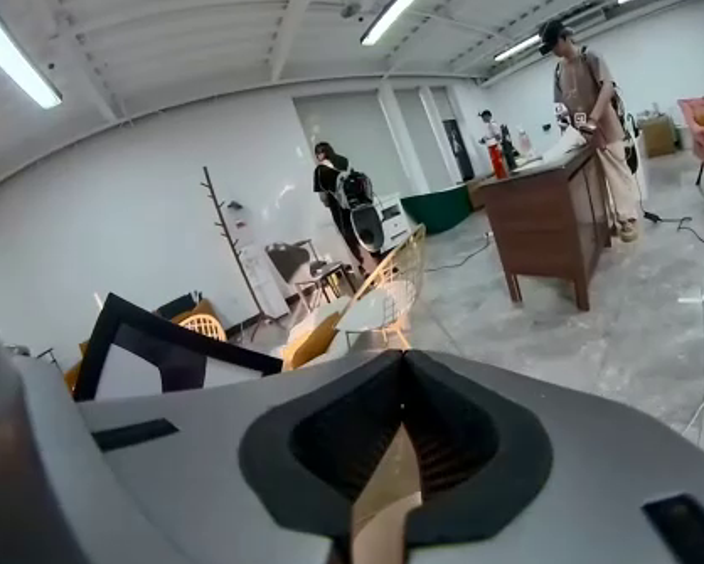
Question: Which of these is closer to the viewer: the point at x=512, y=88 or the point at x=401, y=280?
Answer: the point at x=401, y=280

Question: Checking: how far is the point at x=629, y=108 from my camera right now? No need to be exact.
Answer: around 7 ft

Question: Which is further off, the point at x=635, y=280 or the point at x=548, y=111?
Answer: the point at x=548, y=111

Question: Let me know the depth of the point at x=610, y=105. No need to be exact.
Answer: around 3 ft

